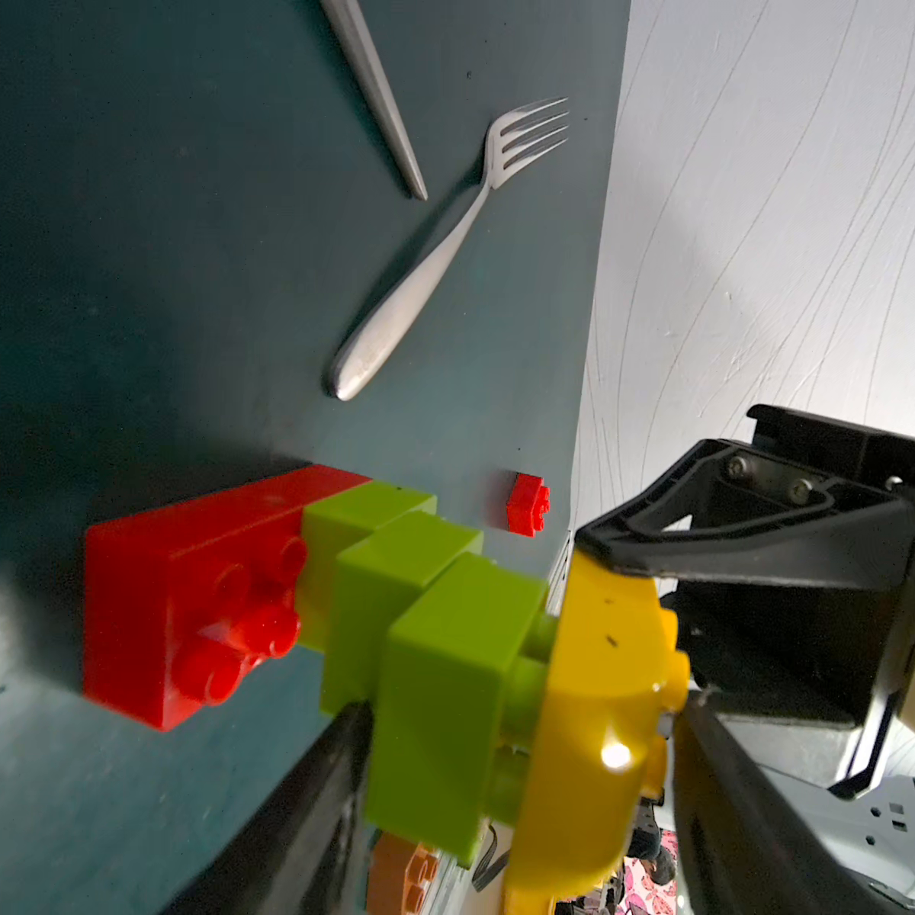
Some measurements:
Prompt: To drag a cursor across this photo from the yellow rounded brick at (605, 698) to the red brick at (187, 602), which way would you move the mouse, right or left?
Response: Left.

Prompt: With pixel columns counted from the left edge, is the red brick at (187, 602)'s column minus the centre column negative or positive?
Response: Negative.

